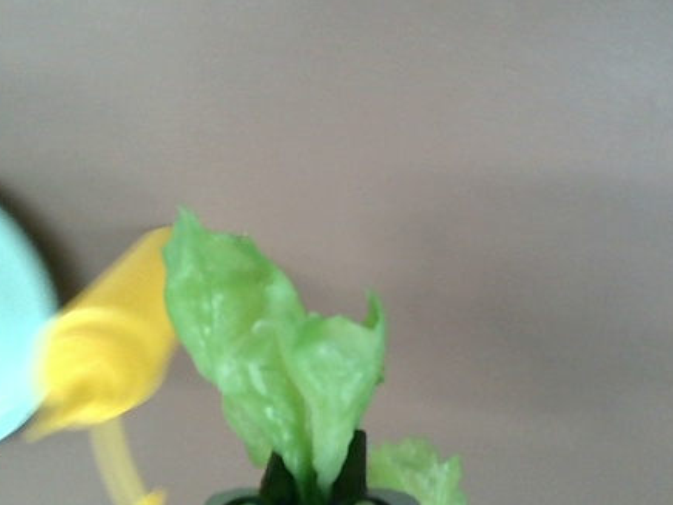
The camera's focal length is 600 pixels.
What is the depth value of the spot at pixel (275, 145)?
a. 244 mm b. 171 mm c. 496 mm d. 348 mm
d
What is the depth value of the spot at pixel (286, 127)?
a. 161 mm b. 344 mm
b
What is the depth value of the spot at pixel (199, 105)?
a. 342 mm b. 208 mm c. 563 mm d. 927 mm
a
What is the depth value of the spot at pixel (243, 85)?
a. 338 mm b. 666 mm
a
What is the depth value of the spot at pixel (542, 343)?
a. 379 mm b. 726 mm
a
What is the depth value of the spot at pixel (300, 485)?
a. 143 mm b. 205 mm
a
